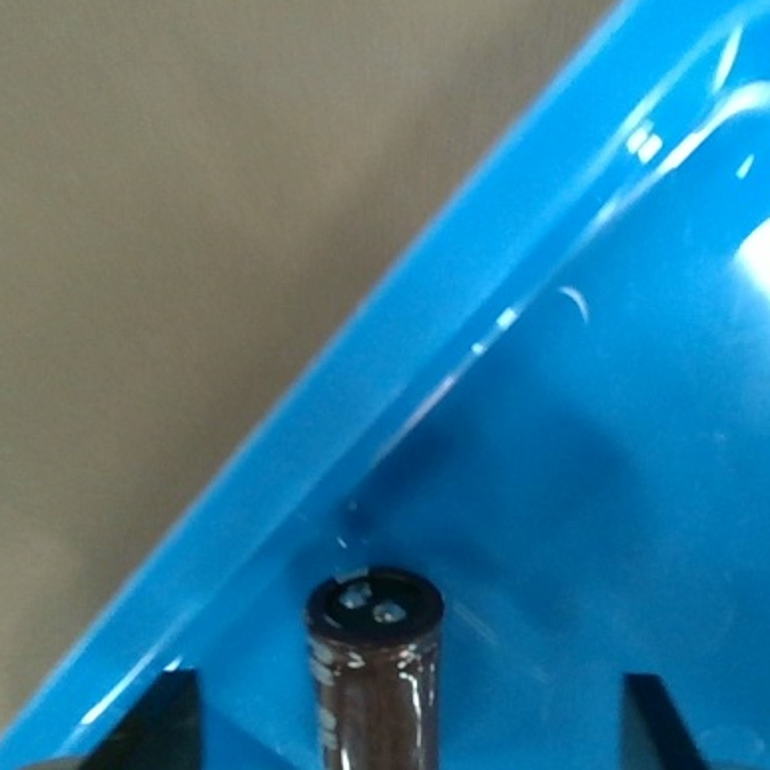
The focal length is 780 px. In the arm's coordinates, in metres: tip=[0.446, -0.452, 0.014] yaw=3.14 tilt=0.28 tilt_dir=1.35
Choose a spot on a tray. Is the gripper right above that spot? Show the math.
Tray: pixel (216, 543)
Going straight down, the gripper lands at: (410, 721)
Gap right in the image ≈ -0.032 m
Gap up in the image ≈ 0.048 m
Image right, in the arm's axes = (cos(yaw), sin(yaw)) = (cos(3.14), sin(3.14)) = (-1.000, 0.002)
Image up, in the arm's axes = (-sin(yaw), cos(yaw)) = (-0.002, -1.000)
Move = gap right × image right + gap up × image up = -0.032 × (-1.000, 0.002) + 0.048 × (-0.002, -1.000) = (0.032, -0.048) m
Target = tip + move = (0.446, -0.452) + (0.032, -0.048) = (0.478, -0.500) m
Length of the move = √(0.032² + (-0.048)²) = 0.058 m
Lined up (within 0.02 m)? 0.058 ≥ 0.02, so no
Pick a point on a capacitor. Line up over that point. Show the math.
Capacitor: pixel (376, 713)
Going straight down, the gripper lands at: (410, 721)
Gap right in the image ≈ -0.006 m
Gap up in the image ≈ 0.006 m
Image right, in the arm's axes = (cos(yaw), sin(yaw)) = (cos(3.14), sin(3.14)) = (-1.000, 0.002)
Image up, in the arm's axes = (-sin(yaw), cos(yaw)) = (-0.002, -1.000)
Move = gap right × image right + gap up × image up = -0.006 × (-1.000, 0.002) + 0.006 × (-0.002, -1.000) = (0.006, -0.006) m
Target = tip + move = (0.446, -0.452) + (0.006, -0.006) = (0.452, -0.458) m
Length of the move = √(0.006² + (-0.006)²) = 0.008 m
Lined up before moving (within 0.02 m)? 0.008 < 0.02, so yes
